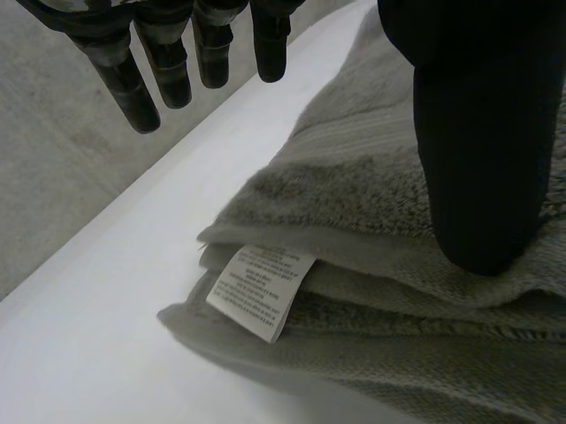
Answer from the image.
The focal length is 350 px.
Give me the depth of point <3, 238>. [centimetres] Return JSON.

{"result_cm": 53.4}

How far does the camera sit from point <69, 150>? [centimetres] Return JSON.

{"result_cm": 57.8}

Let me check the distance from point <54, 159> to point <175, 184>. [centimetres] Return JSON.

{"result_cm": 21.4}

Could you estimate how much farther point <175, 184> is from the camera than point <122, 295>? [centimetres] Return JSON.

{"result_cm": 15.2}

